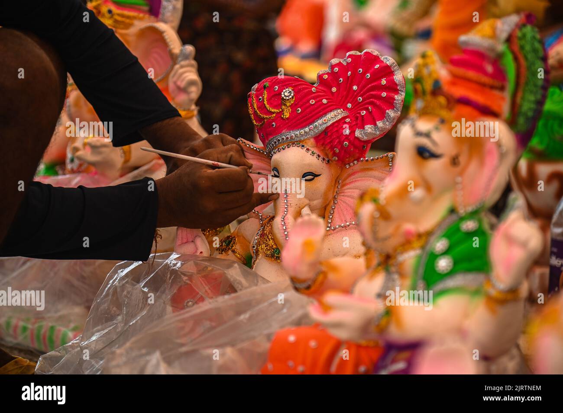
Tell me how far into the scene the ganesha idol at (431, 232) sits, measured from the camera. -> 110.2 cm
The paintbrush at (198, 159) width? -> 0.6 cm
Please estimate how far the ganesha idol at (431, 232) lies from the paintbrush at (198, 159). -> 37.5 cm
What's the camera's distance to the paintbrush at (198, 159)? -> 135.7 cm
